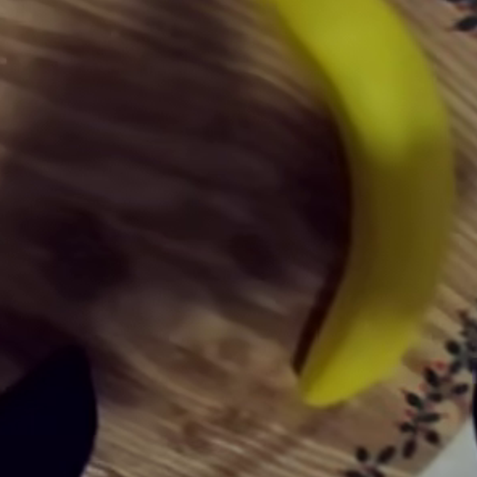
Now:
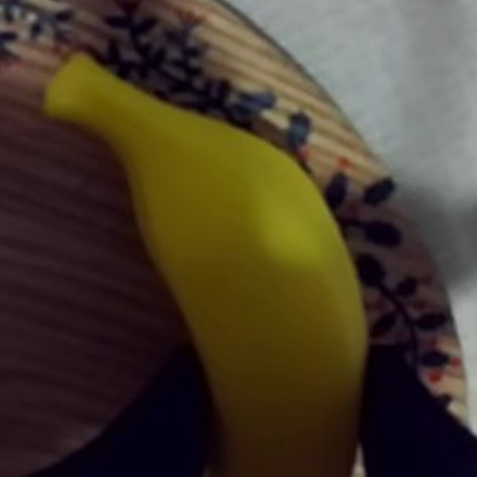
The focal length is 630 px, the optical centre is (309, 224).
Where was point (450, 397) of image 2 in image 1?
out of view
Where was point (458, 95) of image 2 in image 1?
out of view
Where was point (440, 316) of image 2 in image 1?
out of view
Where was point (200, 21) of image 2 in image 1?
out of view
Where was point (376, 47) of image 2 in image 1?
out of view
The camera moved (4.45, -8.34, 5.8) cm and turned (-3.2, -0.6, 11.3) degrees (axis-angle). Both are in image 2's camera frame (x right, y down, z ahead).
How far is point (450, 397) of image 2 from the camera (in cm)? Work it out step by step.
In image 1: out of view, so can't triangulate
Depth by eye ≈ 15.4 cm
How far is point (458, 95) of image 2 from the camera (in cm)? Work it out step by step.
In image 1: out of view, so can't triangulate
Depth by eye ≈ 14.3 cm
